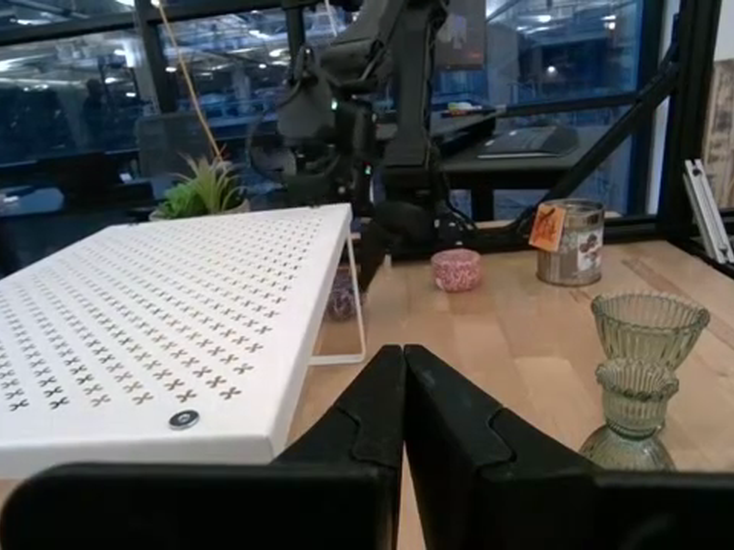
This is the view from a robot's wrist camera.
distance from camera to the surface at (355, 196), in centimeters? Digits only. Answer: 52.6
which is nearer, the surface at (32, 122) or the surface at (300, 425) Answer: surface at (300, 425)
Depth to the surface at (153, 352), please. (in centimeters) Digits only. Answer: 19.8
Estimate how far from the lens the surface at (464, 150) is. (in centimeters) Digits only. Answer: 135.6
